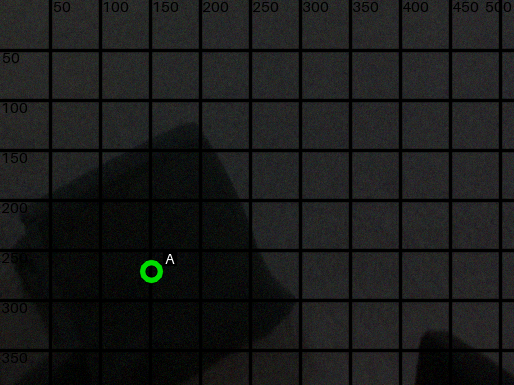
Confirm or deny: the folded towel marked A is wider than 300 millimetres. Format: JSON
{"answer": false}
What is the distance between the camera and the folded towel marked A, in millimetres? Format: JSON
{"answer_mm": 358}
